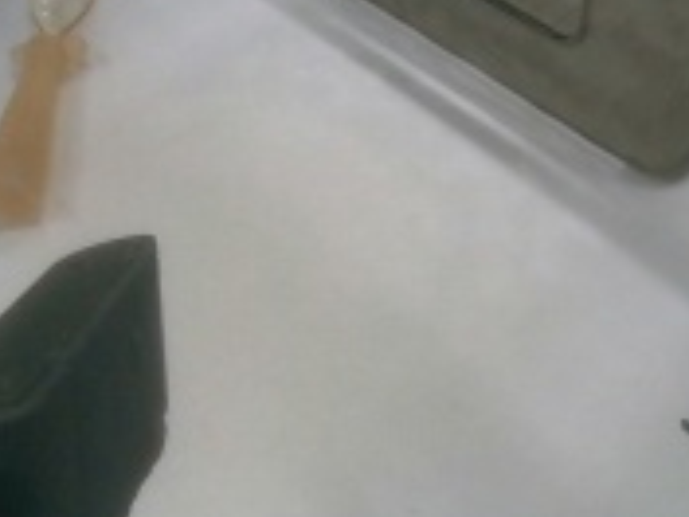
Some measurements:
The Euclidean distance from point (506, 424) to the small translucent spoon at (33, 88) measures 0.186 metres.
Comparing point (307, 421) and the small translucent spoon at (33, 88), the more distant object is the small translucent spoon at (33, 88).
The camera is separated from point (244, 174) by 0.256 metres.
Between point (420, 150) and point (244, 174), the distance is 0.053 metres.
